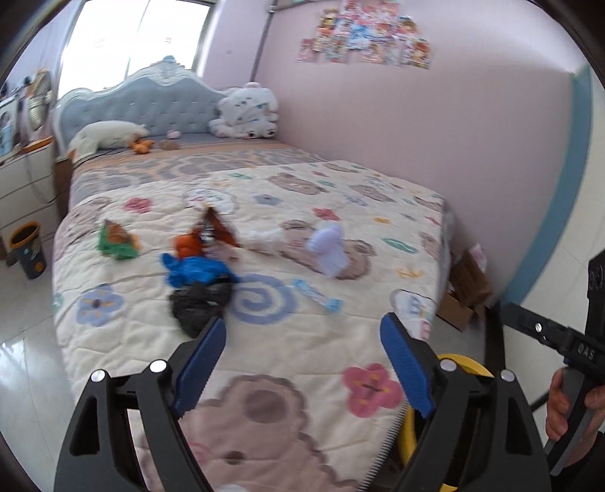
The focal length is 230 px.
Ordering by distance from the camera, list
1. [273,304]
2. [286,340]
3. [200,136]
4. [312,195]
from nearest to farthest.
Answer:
[286,340]
[273,304]
[312,195]
[200,136]

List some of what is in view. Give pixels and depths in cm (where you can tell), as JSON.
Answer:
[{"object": "lilac packet", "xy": [329, 246], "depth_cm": 39.8}, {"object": "green wrapper", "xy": [115, 240], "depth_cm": 28.3}, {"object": "blue strip wrapper", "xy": [318, 295], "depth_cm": 35.6}, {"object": "small basket", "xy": [27, 246]}, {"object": "black bag", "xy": [198, 303], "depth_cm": 23.4}, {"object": "blue bag", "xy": [194, 270], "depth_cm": 29.1}]

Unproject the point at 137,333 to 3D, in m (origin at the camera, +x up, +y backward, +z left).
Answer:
(-0.089, -0.211, 0.194)

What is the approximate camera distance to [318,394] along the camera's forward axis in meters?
0.226

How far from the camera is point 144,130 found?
1.221 meters

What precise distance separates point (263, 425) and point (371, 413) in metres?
0.126

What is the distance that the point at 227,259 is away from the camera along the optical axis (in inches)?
14.84

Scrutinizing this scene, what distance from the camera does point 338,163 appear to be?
1581mm

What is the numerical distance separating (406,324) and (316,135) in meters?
1.911

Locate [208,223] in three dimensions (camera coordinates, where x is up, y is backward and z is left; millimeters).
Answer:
(49, -316, 137)

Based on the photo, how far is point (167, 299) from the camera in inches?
10.69

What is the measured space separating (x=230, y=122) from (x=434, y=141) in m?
1.756

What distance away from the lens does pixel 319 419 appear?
0.201 meters

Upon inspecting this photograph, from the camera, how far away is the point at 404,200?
3.721ft

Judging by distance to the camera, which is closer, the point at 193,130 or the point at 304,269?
the point at 304,269

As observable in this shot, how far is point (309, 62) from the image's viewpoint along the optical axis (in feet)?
5.196

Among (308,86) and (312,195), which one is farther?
(308,86)

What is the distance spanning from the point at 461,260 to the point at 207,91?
2498 mm
